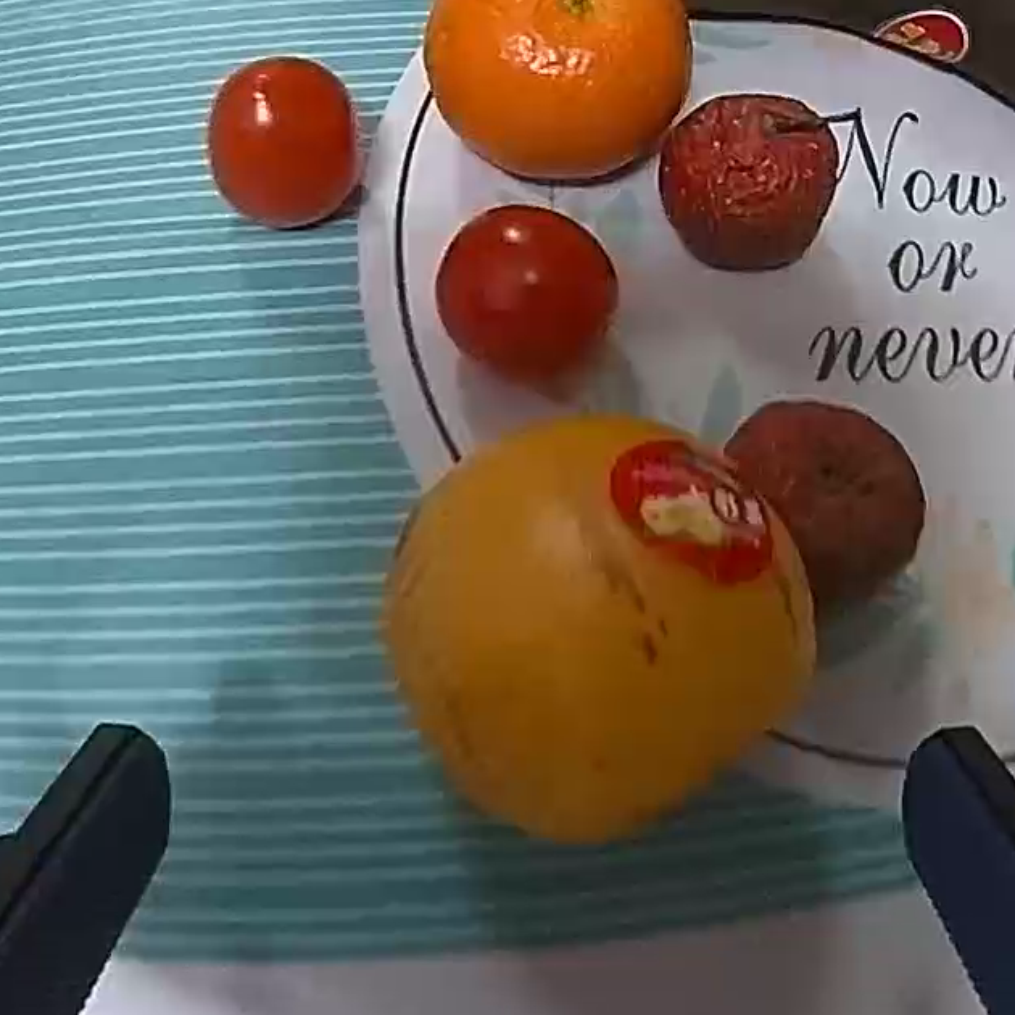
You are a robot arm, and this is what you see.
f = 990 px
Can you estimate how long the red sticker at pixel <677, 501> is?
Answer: 2 cm.
